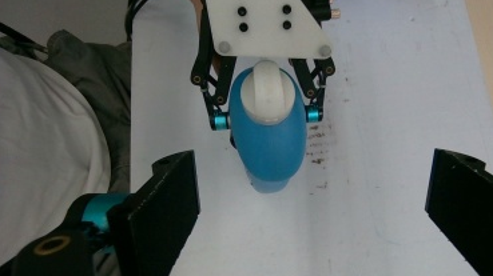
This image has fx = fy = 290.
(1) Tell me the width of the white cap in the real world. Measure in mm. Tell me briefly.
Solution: 35 millimetres
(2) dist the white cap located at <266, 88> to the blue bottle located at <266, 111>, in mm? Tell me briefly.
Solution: approx 14 millimetres
